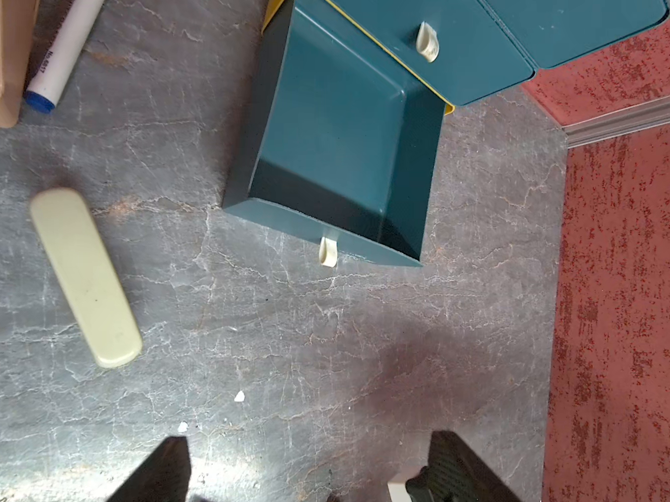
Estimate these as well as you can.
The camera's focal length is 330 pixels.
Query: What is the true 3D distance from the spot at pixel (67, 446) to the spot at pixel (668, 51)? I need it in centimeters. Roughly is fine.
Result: About 85 cm.
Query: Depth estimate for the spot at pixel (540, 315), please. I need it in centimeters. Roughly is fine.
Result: About 62 cm.
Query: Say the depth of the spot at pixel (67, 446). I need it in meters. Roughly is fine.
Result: About 0.21 m.
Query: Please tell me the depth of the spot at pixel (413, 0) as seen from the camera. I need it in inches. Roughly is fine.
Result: About 10 in.
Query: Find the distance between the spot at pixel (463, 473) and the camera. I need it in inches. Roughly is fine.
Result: About 3 in.
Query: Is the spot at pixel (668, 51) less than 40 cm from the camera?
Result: No.
